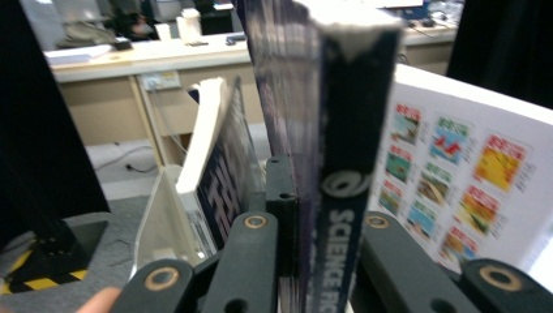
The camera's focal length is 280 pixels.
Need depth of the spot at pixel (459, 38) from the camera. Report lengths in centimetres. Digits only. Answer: 123.2
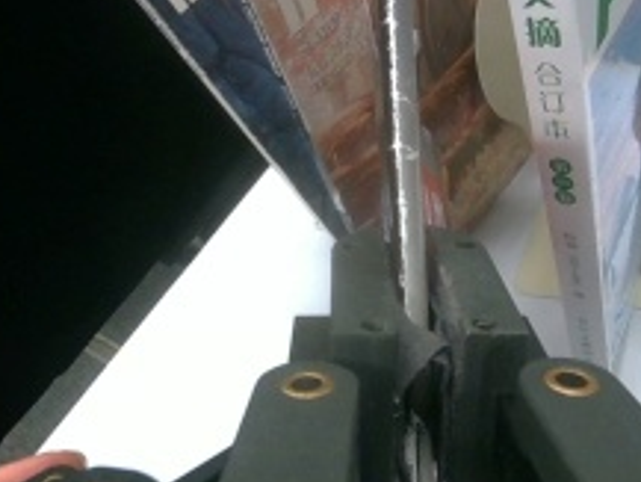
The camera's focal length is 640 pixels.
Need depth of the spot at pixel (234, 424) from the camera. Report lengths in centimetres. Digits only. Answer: 39.0
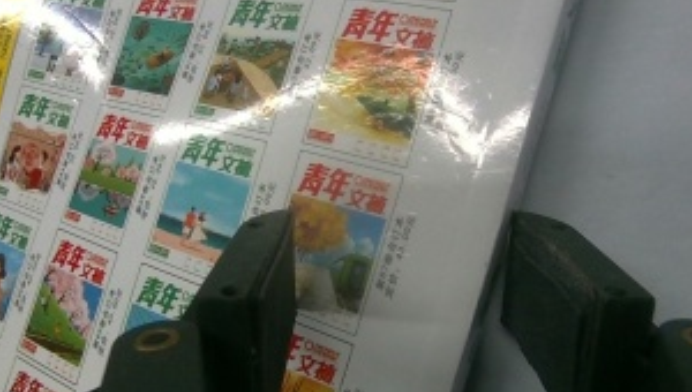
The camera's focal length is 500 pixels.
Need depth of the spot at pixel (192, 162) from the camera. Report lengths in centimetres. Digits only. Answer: 12.5
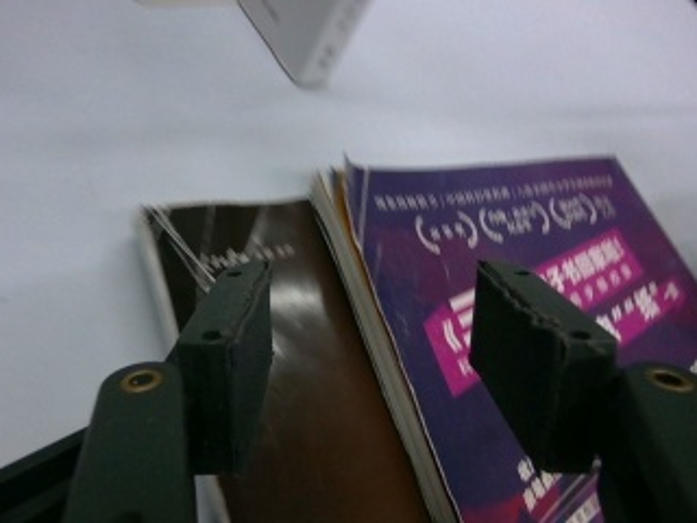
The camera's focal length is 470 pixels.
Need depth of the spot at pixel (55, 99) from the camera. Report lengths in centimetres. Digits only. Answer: 15.4
